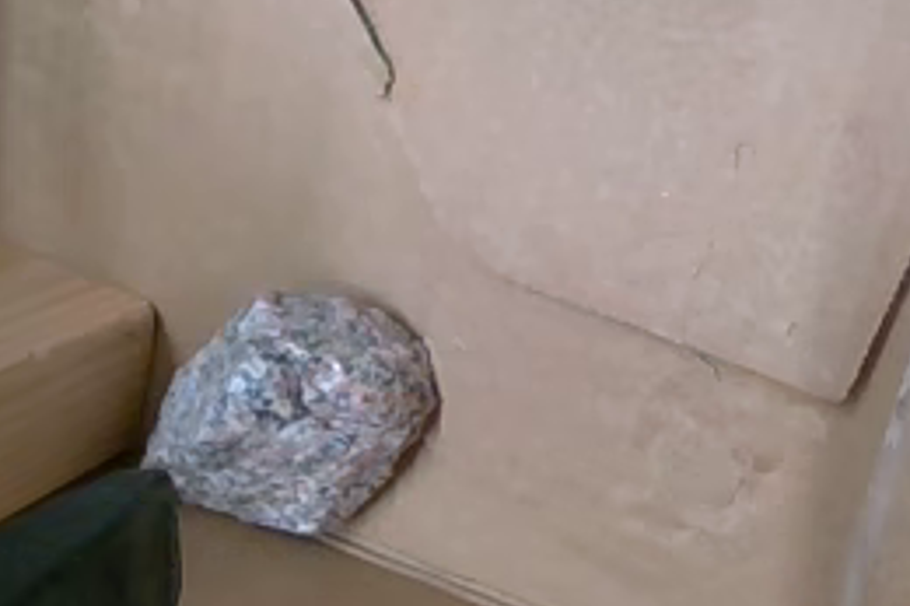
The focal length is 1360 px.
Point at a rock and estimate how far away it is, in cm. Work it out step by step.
Pixel: (295, 418)
Edge pixels: (224, 510), (367, 306)
Size in the image = √((367 - 224)² + (510 - 306)²) = 249 px
Physical size ≈ 5.3 cm
Distance from the camera = focal length × physical size / size in the image = 1360 × 5.3 / 249 = 28.9 cm
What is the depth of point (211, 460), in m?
0.273
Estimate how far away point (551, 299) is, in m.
0.268
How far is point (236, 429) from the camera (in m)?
0.263
